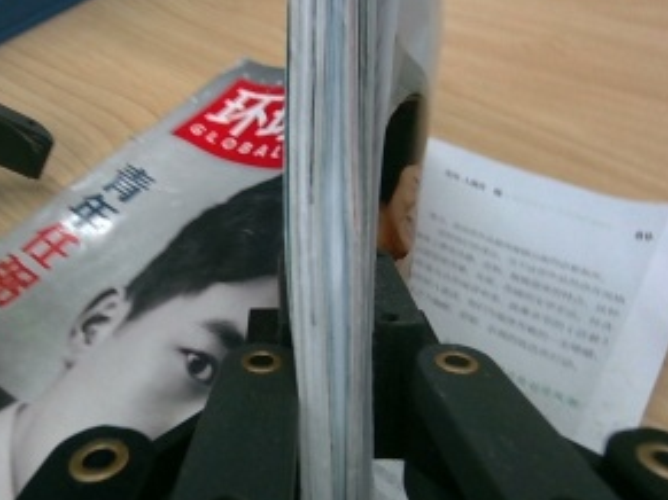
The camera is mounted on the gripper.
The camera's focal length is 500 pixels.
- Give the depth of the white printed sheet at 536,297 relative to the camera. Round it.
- roughly 17cm
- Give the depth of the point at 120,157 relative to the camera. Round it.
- roughly 22cm
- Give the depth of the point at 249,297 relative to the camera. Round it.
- roughly 17cm
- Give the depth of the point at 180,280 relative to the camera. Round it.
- roughly 17cm
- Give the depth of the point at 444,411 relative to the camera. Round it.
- roughly 6cm
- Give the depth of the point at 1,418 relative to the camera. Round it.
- roughly 14cm
